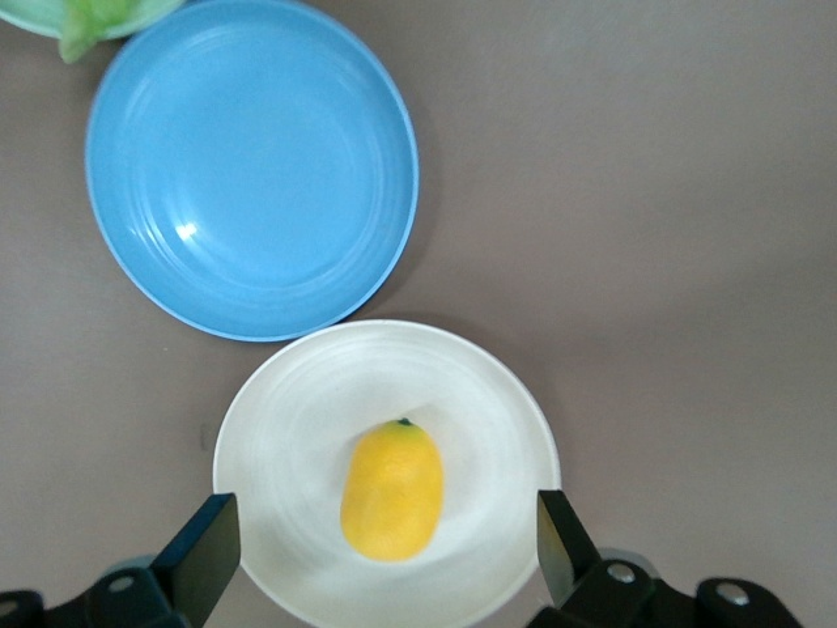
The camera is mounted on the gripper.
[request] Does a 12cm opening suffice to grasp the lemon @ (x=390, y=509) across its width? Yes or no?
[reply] yes
